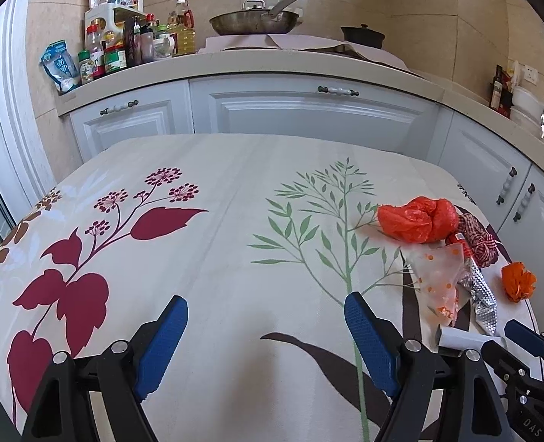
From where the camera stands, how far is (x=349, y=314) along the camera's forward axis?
105 millimetres

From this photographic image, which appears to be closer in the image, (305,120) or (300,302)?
(300,302)

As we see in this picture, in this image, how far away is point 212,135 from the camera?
444 mm

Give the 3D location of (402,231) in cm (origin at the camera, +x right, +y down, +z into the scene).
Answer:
(12.5, 0.8, 19.9)

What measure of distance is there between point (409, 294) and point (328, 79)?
22.82 inches

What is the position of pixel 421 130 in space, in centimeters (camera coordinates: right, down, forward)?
(52.4, -32.7, 65.9)

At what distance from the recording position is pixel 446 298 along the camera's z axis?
141 millimetres

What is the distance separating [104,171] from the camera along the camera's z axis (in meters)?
0.341

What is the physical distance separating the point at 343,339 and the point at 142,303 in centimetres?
15.3

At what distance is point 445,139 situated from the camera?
61.8cm

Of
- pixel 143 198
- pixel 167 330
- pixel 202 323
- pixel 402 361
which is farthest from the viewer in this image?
pixel 143 198

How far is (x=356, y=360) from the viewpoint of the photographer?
12.8 centimetres

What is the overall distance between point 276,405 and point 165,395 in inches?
2.72

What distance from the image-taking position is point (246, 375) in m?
0.120

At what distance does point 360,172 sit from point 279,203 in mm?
154

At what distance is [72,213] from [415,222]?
425mm

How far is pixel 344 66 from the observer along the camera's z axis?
0.504 m

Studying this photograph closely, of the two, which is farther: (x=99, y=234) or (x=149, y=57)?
(x=149, y=57)

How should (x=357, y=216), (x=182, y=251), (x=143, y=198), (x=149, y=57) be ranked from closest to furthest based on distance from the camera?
(x=182, y=251) < (x=357, y=216) < (x=143, y=198) < (x=149, y=57)

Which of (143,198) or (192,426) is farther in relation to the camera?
(143,198)

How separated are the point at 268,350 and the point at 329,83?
0.636 metres

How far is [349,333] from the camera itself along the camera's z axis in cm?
14.3

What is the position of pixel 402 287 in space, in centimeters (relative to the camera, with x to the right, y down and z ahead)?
(11.2, 5.5, 17.3)
